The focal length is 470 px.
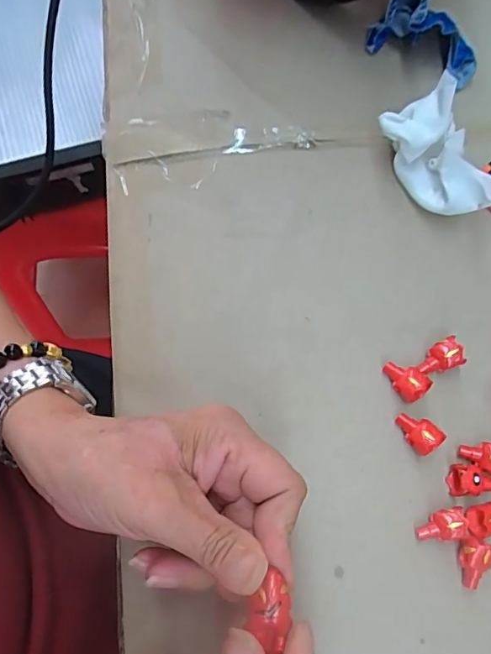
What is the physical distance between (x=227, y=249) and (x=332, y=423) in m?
0.122

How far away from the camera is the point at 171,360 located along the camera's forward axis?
0.279 meters

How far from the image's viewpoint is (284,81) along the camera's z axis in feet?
1.118

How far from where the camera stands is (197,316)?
288 mm

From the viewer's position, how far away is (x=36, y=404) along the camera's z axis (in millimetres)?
209

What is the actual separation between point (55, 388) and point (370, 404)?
16.5 cm

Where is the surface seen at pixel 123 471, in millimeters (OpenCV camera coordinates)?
(-48, 58, 177)

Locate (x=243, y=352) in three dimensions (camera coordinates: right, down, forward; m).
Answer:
(-0.001, 0.018, 0.277)

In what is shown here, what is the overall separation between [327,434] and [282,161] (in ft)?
0.564

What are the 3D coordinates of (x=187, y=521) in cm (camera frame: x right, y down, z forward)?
(-2.3, 7.6, 17.1)

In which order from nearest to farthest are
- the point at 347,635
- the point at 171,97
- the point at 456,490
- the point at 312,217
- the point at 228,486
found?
the point at 228,486 < the point at 347,635 < the point at 456,490 < the point at 312,217 < the point at 171,97

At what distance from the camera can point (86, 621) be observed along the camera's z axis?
0.245 meters

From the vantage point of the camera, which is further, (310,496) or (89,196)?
(89,196)

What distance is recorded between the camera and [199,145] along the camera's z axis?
32.4cm

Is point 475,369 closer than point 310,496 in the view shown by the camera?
No

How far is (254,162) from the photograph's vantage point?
31.9 centimetres

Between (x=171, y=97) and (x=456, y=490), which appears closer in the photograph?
(x=456, y=490)

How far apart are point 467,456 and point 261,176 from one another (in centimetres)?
20.5

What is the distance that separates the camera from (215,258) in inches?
11.74

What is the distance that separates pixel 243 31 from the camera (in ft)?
1.175

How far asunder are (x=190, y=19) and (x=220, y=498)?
1.046 ft

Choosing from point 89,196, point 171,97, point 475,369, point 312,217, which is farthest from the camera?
point 89,196

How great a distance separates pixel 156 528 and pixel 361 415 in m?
0.136
